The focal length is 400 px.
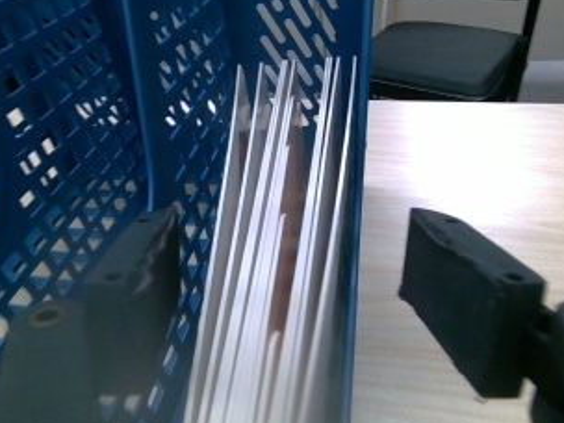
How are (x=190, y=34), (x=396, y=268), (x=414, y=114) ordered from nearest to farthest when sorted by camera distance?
1. (x=190, y=34)
2. (x=396, y=268)
3. (x=414, y=114)

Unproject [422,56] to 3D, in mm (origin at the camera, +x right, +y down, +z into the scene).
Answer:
(330, -367, 973)

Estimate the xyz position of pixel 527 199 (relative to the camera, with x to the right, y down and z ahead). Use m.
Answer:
(0.174, -0.009, 0.295)

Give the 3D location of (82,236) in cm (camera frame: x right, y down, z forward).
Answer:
(-12.6, 1.6, 24.6)

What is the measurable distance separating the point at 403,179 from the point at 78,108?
0.774 ft

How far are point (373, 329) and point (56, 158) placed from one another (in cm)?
20.1

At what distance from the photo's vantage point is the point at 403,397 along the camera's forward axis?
19.8 centimetres

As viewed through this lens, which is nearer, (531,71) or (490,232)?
(490,232)

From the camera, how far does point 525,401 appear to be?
194mm

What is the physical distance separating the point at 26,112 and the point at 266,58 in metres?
0.136

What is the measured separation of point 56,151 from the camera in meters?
0.217

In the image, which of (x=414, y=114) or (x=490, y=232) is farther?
(x=414, y=114)

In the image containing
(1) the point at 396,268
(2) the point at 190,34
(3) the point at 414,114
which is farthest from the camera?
(3) the point at 414,114

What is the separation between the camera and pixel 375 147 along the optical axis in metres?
0.354

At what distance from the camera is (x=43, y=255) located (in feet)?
0.709

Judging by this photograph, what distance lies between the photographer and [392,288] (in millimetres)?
246

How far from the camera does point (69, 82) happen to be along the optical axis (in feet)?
0.725

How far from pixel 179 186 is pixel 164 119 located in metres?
0.036

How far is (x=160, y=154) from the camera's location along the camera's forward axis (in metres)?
0.174

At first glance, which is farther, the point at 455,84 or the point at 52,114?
the point at 455,84

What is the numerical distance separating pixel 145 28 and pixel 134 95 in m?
0.131

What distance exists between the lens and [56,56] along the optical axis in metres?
0.214

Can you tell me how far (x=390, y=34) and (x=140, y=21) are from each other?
42.56 inches
